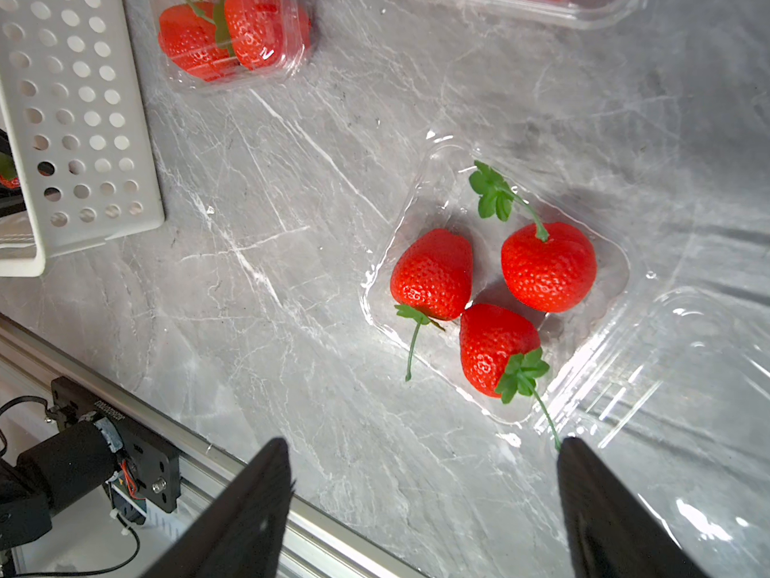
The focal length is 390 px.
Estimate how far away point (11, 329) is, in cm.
47.3
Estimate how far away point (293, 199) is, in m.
0.25
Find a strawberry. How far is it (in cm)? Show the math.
Location: (434, 269)
Opposite edges: (391, 275), (449, 320)
Span in pixels = √((449 - 391)² + (320 - 275)²) = 73 px
Real span ≈ 3.5 cm
Depth = focal length · real span / span in pixels = 390 · 3.5 / 73 = 18.7 cm
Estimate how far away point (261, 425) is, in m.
0.30
